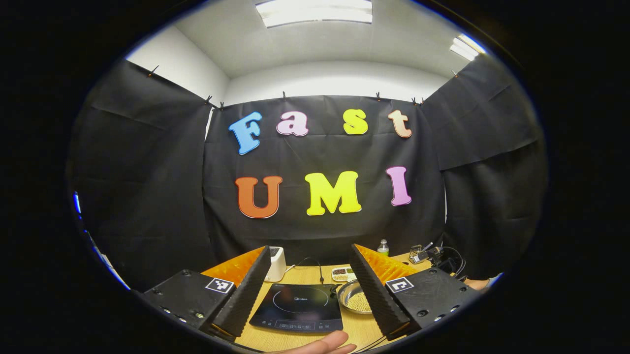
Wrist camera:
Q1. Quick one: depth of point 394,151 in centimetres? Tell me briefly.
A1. Roughly 100.8 centimetres from the viewpoint.

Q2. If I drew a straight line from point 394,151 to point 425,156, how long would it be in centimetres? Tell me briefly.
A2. roughly 26.5 centimetres

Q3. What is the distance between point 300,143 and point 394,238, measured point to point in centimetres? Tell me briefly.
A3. 94.2 centimetres or so.

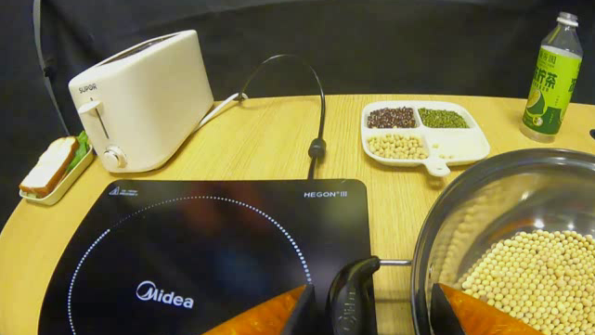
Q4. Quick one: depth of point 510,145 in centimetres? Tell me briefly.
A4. Roughly 29.5 centimetres from the viewpoint.

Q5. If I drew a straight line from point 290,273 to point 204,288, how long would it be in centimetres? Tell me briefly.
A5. roughly 5.5 centimetres

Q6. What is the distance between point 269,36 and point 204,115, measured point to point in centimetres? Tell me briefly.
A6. 20.3 centimetres or so.

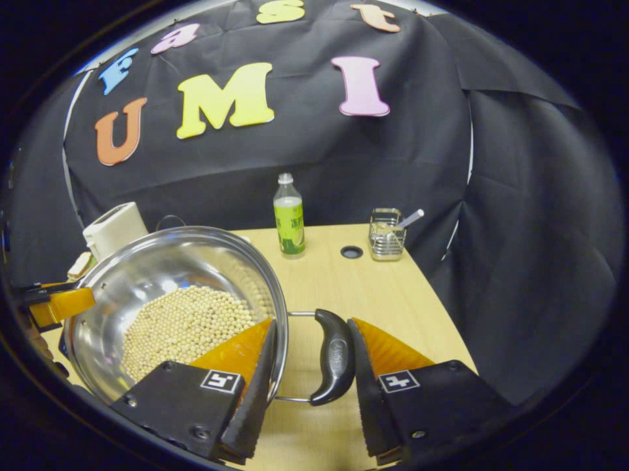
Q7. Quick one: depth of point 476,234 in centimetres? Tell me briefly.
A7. Roughly 64.7 centimetres from the viewpoint.

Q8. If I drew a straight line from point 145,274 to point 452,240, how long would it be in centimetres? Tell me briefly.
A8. roughly 106.1 centimetres

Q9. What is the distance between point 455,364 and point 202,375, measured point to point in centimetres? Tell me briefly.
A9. 11.2 centimetres or so.

